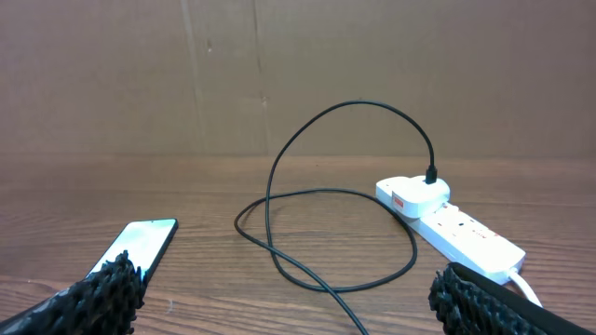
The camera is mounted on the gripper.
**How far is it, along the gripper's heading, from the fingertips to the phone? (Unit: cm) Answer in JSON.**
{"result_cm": 25.4}

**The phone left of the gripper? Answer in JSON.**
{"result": true}

